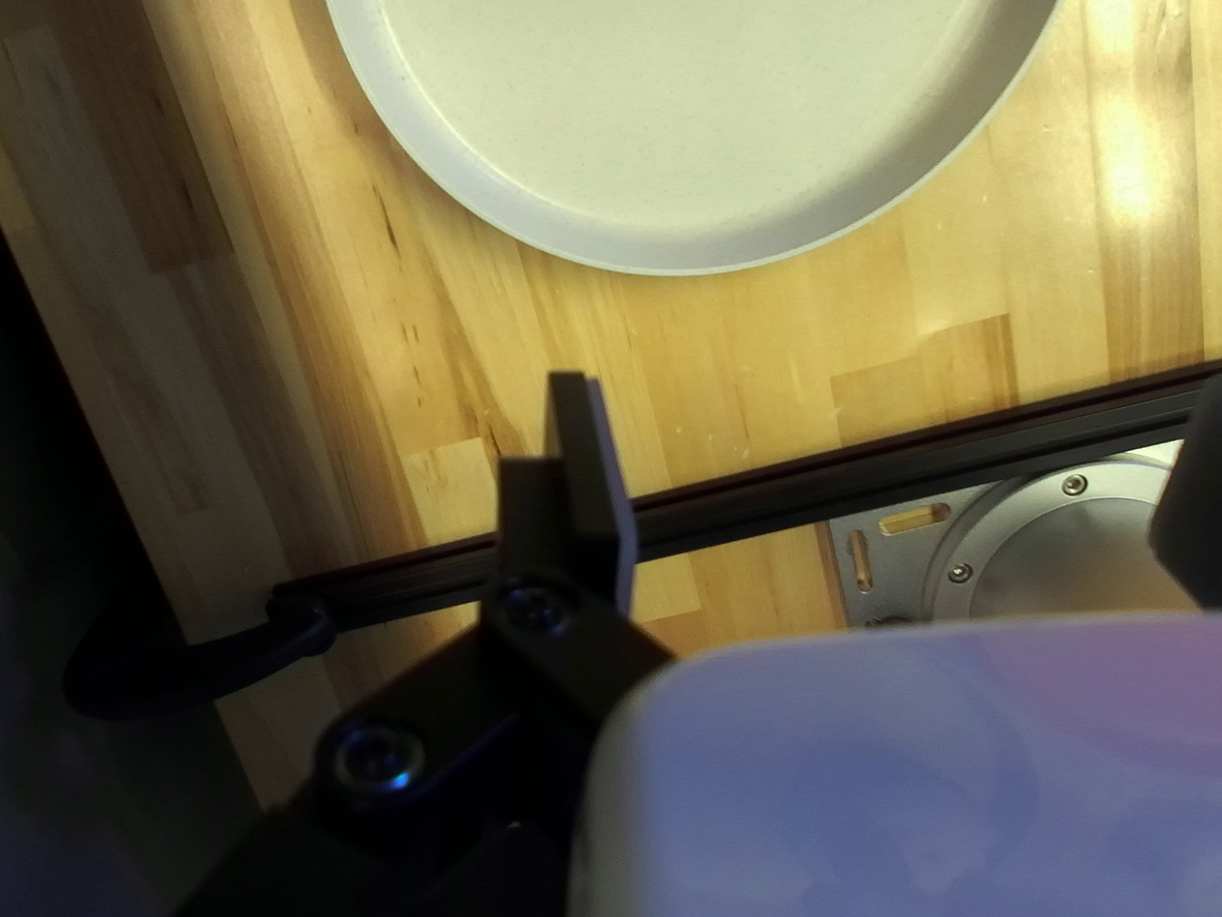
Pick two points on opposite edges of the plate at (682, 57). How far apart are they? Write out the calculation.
Physical size ≈ 22.4 cm
Edge pixels: (355, 72), (1018, 72)
Size in the image = 1018 − 355 = 663 px
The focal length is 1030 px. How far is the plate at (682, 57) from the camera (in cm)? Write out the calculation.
Depth = focal length × physical size ÷ size in the image = 1030 × 22.4 ÷ 663 = 34.8 cm
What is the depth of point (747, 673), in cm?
7.6
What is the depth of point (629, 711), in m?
0.077
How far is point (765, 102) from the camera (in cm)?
36.5
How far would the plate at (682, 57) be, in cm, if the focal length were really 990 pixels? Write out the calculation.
Depth = focal length × physical size ÷ size in the image = 990 × 22.4 ÷ 663 = 33.4 cm
